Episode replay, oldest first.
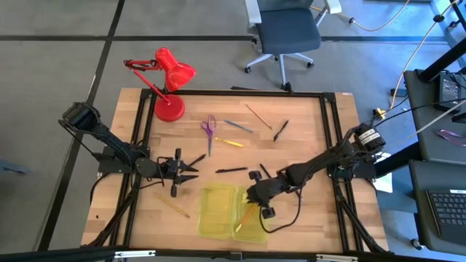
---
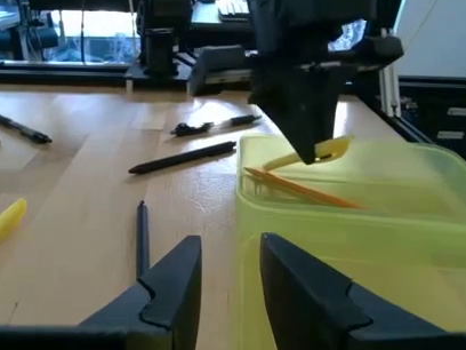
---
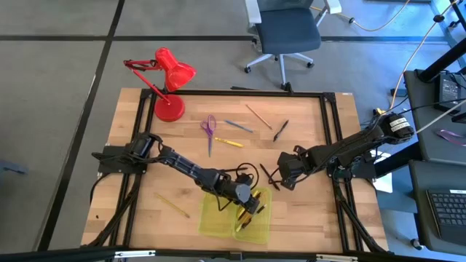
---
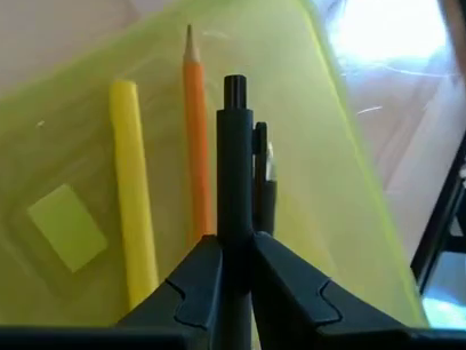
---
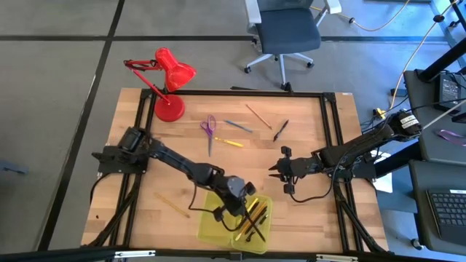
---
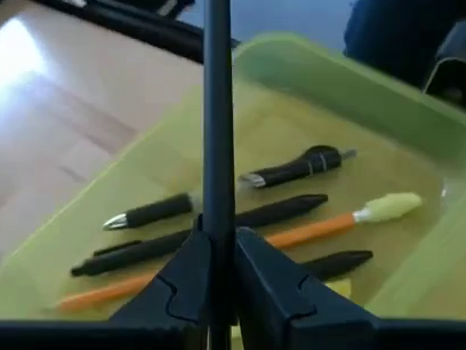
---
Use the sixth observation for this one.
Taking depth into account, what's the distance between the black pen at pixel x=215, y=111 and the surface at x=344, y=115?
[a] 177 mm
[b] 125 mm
[b] 125 mm
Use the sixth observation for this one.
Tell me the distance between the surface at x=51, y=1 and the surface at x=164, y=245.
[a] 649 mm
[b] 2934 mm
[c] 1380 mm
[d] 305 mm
[d] 305 mm
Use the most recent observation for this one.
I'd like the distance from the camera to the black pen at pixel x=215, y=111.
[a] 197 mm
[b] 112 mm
[b] 112 mm
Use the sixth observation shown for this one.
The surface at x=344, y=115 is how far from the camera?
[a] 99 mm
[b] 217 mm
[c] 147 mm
[b] 217 mm
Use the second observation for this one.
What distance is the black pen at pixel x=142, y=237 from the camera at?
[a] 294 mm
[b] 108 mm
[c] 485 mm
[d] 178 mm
[a] 294 mm
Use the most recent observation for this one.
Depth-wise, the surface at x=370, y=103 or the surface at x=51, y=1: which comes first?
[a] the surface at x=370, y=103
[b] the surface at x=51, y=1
[a] the surface at x=370, y=103
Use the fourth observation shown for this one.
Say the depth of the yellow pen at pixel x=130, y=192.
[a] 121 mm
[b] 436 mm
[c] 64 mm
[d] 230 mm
[a] 121 mm
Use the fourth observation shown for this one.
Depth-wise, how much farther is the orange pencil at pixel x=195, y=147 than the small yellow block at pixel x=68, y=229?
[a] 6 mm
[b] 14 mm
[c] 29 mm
[c] 29 mm
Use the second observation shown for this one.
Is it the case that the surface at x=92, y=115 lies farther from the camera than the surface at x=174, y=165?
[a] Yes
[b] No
[a] Yes
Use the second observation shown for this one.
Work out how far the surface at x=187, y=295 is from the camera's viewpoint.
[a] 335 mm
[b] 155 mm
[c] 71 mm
[c] 71 mm
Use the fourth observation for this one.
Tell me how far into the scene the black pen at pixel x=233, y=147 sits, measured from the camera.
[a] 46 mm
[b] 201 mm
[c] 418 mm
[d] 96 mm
[d] 96 mm
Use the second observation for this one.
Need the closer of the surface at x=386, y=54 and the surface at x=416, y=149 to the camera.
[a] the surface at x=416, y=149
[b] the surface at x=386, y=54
[b] the surface at x=386, y=54
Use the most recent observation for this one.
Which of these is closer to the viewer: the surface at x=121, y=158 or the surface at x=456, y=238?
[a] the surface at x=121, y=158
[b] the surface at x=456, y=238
[b] the surface at x=456, y=238
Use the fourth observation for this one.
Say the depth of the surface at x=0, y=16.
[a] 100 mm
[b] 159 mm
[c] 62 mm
[a] 100 mm
